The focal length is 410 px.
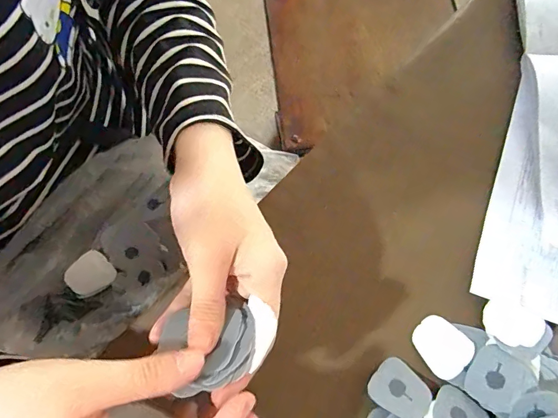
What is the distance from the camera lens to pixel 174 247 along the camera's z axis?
0.386 metres

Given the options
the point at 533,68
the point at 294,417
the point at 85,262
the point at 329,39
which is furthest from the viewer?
the point at 329,39

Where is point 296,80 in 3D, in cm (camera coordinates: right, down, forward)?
(2.7, -19.3, 61.2)

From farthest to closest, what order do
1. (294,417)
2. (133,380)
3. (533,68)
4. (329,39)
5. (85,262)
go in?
(329,39), (85,262), (533,68), (294,417), (133,380)

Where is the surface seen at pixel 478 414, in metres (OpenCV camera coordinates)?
(0.133, 0.136, 0.272)

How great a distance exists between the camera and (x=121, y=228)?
377mm

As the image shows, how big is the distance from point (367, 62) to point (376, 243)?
1.210 feet

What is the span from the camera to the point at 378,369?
0.288m

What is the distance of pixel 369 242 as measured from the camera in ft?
1.032

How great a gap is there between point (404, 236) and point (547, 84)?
0.167 m

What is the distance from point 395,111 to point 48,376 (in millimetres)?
299

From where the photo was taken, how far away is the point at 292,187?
32.5 cm

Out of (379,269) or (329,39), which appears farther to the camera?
(329,39)

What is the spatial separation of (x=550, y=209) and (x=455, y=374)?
142 millimetres

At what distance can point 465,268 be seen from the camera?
30.0 centimetres

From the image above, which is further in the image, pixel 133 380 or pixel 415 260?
pixel 415 260

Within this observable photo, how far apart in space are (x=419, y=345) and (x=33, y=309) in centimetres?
33.4

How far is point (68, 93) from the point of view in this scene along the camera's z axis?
0.994 feet

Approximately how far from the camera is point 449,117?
33.8 cm

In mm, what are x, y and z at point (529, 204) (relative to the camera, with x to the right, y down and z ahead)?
(191, -3, 306)

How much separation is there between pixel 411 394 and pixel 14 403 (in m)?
0.230

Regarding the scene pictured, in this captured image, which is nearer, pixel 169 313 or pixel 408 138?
pixel 169 313

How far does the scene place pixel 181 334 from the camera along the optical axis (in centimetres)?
25.0
